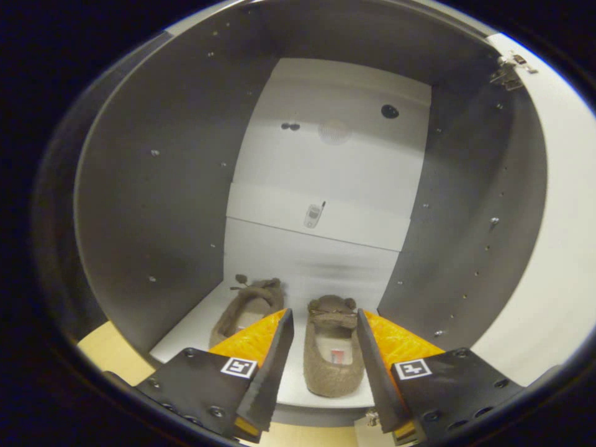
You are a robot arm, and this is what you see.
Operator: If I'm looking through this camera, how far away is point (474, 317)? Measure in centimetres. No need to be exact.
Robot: Point (474, 317) sits 12 cm from the camera.
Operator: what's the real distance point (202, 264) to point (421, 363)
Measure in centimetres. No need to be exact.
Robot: Point (202, 264) and point (421, 363) are 35 cm apart.
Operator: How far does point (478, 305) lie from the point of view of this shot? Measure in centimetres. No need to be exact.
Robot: From where the picture was taken, point (478, 305) is about 12 cm away.
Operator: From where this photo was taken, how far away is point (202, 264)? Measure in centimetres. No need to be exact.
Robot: In camera coordinates, point (202, 264) has a depth of 33 cm.
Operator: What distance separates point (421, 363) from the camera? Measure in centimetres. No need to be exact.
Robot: Point (421, 363) sits 5 cm from the camera.
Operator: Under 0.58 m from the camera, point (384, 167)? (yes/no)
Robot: Yes
